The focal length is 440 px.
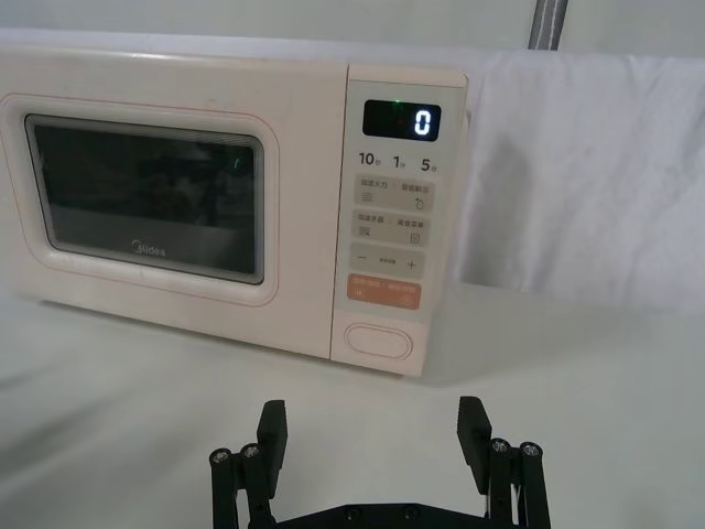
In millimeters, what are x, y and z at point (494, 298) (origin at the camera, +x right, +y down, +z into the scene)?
(179, 39, 546)

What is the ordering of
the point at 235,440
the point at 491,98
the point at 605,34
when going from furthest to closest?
1. the point at 605,34
2. the point at 491,98
3. the point at 235,440

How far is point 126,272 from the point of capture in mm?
396

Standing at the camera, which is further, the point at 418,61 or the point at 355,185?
the point at 418,61

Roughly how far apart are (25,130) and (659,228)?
28.52 inches

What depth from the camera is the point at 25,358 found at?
14.45 inches

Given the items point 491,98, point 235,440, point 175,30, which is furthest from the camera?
point 175,30

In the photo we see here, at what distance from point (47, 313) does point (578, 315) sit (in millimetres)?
585

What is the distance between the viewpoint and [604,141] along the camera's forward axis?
1.838ft

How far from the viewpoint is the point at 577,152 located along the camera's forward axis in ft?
1.880

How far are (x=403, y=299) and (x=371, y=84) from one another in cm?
15.7

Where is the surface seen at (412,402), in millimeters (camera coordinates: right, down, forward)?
(50, 111, 355)

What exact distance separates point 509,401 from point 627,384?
0.420ft

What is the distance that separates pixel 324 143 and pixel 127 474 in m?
0.254

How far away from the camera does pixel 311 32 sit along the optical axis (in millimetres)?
772

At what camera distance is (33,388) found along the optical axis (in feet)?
1.099

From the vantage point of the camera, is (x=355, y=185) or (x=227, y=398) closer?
(x=355, y=185)

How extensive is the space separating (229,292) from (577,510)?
301 mm

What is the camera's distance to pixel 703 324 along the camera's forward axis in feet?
1.704

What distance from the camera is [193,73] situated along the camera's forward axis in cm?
31.0

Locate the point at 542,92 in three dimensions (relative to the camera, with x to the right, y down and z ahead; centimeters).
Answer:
(24.8, -22.8, 56.0)

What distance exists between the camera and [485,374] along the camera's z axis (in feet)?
1.306

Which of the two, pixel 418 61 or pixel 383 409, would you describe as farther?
pixel 418 61
